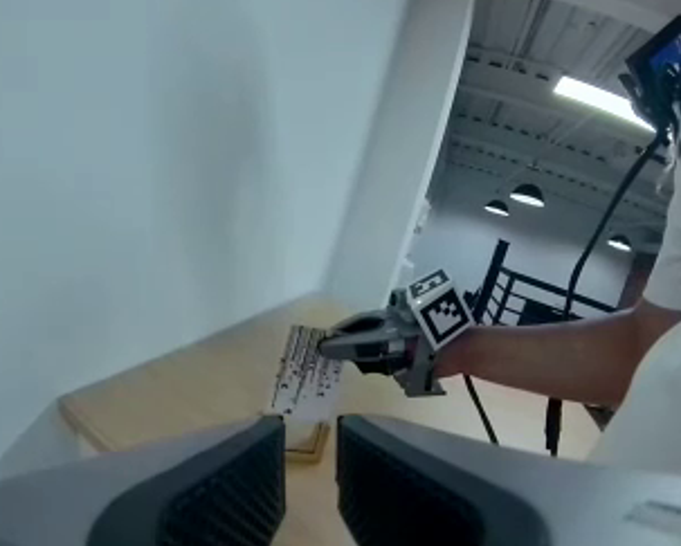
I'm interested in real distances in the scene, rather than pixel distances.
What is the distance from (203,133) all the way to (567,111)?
3649mm

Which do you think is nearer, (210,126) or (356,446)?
(356,446)

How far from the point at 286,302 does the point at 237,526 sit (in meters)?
0.98

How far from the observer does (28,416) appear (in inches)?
12.90

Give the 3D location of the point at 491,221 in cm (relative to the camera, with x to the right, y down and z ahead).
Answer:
(171.3, -55.9, 372.5)

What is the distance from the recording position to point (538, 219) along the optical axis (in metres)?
3.66

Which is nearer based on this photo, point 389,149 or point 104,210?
point 104,210

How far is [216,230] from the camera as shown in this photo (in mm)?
594

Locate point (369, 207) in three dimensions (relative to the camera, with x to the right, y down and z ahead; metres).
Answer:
(0.119, -0.258, 1.336)

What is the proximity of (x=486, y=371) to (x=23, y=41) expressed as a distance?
635 millimetres

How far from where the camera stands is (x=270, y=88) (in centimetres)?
57.6

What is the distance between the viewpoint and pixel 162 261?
48.9cm

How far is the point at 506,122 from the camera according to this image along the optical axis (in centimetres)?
346.1

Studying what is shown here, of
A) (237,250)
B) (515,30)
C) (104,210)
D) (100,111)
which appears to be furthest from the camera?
(515,30)

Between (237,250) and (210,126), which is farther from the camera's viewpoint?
(237,250)

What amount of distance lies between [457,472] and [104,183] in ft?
1.43

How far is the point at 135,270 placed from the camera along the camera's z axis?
44.1cm

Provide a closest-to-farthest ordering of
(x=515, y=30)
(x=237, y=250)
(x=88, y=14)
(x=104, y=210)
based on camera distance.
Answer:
(x=88, y=14) < (x=104, y=210) < (x=237, y=250) < (x=515, y=30)

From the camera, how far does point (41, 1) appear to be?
180 mm

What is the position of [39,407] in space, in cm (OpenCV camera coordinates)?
(-39.5, 19.6, 34.3)

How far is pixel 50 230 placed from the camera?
294mm

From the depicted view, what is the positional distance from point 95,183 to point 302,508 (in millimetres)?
456

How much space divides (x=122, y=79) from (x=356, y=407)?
0.62 metres
